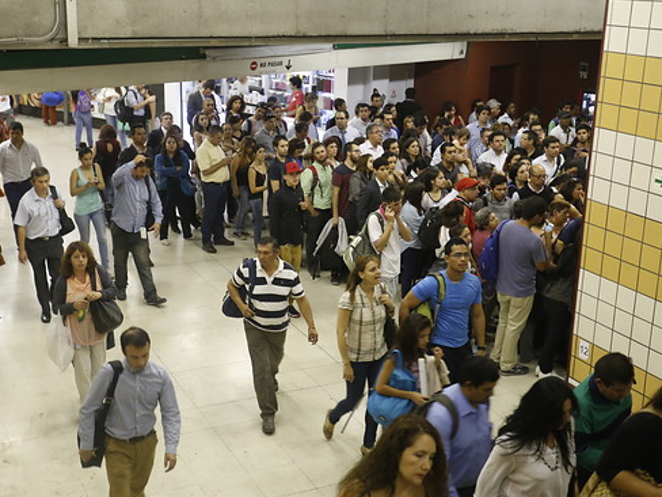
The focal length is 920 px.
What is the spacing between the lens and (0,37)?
29.5 ft

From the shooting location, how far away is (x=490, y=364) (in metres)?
4.87

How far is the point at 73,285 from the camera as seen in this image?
22.8 ft

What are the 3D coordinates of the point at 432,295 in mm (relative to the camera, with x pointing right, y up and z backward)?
(741, -343, -6807)

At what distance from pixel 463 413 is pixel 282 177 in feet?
20.8

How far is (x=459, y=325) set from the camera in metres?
6.96

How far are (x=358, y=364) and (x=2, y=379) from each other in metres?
3.49

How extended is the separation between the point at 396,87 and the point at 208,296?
9.55 meters

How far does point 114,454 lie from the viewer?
542cm

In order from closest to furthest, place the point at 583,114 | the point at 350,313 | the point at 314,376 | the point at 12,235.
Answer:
1. the point at 350,313
2. the point at 314,376
3. the point at 12,235
4. the point at 583,114

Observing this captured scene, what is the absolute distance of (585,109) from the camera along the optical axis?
18455 mm

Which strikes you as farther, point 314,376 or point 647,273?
point 314,376

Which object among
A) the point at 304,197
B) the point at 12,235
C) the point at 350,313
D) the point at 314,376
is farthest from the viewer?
the point at 12,235

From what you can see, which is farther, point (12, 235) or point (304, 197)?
point (12, 235)

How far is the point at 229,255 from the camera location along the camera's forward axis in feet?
39.6

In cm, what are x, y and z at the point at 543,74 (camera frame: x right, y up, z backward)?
(464, 381, -2026)

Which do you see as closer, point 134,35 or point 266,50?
point 134,35

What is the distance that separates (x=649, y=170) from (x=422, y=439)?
13.1 ft

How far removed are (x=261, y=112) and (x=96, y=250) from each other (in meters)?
3.62

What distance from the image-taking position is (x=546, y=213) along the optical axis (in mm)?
8446

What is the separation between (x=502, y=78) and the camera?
19.7m

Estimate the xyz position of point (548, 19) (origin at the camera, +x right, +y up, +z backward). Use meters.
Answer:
(2.89, 3.03, -12.28)

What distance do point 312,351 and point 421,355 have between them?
328cm
